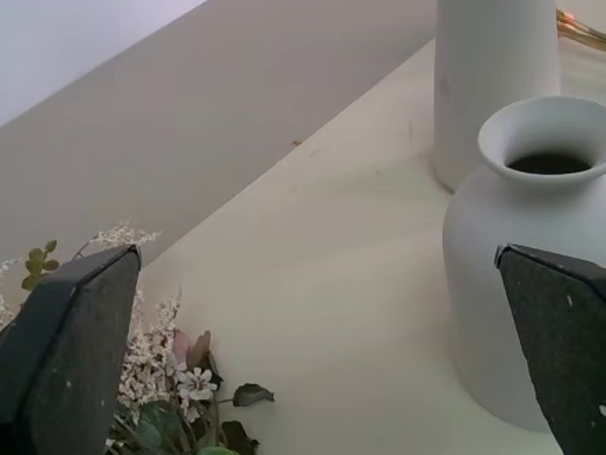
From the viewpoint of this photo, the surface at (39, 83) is 64cm away.
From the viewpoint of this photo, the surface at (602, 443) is 8cm away.
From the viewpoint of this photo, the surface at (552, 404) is 9cm away.
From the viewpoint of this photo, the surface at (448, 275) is 23cm away.
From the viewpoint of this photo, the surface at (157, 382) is 26cm away.
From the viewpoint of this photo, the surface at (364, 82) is 50cm away.
